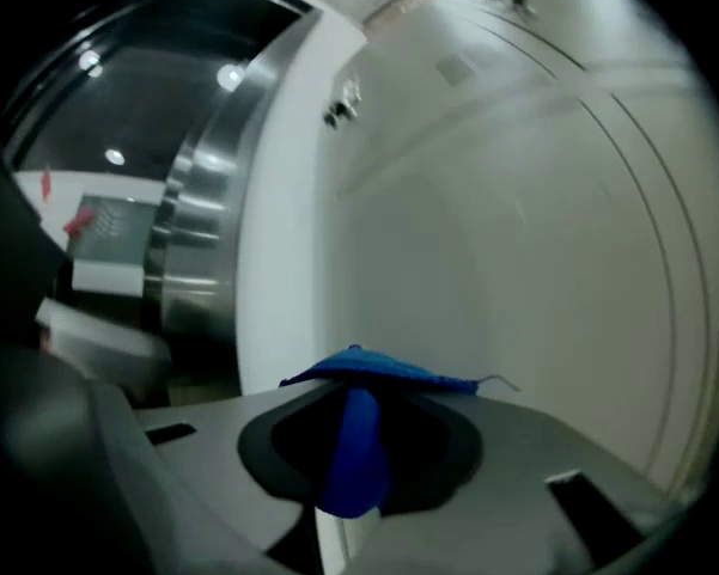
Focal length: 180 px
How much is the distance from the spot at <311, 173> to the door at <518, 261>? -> I'd say 321 mm.
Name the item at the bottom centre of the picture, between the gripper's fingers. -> a piece of blue fabric
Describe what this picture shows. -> A fisheye view from a gripper shows blue fabric between its grey fingers, in front of a plain pale surface, with shiny metal and dark glossy surfaces on the left.
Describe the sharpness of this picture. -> somewhat blurry
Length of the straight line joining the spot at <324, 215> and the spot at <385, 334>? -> Around 175 mm.
